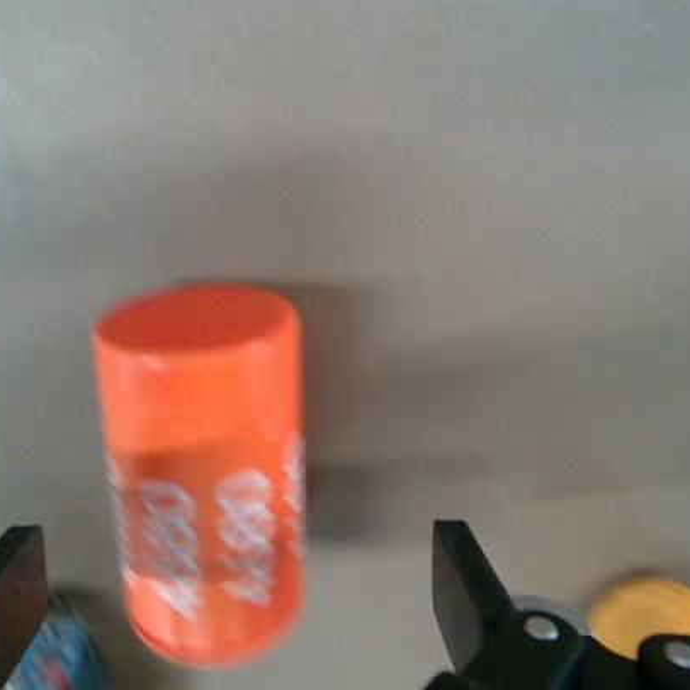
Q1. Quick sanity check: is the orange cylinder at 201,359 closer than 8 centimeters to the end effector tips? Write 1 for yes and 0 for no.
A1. 1

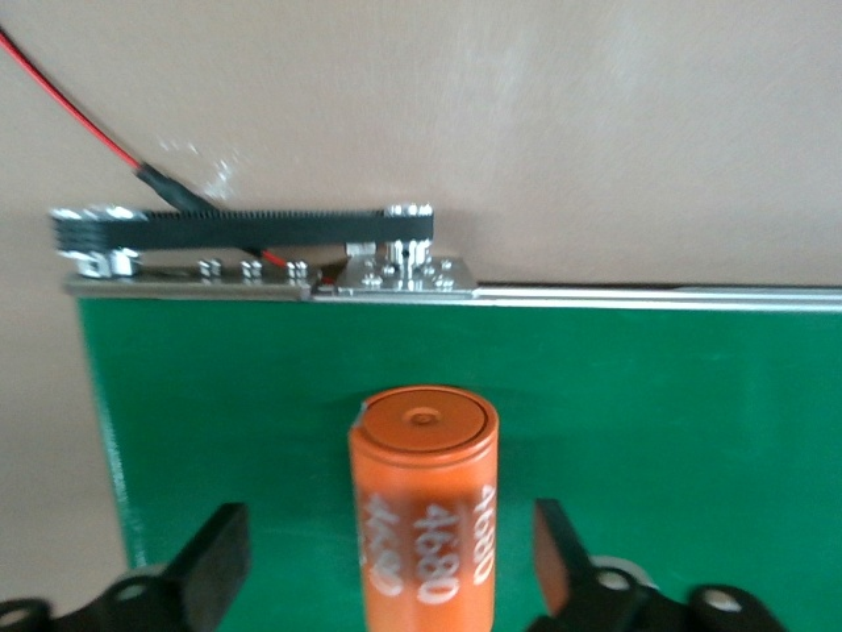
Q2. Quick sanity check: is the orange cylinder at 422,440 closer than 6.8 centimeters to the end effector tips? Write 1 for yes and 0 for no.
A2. 1

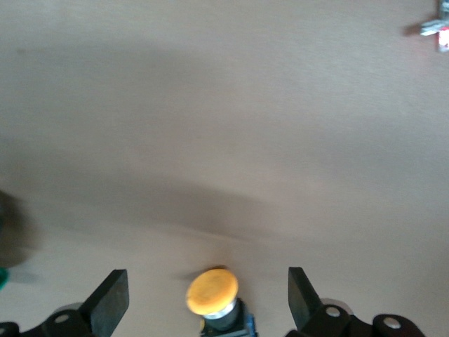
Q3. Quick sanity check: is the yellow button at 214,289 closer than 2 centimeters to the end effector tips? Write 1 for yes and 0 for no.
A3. 0

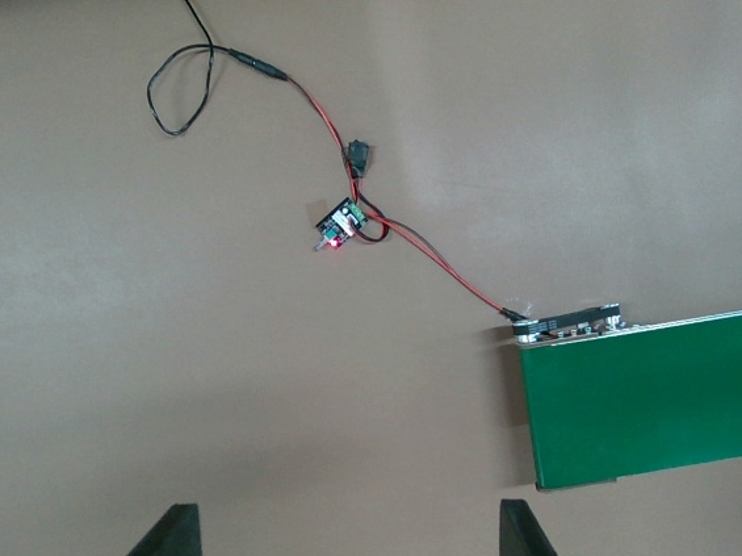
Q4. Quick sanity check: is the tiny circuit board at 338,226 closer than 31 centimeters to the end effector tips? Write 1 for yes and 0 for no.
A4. 0

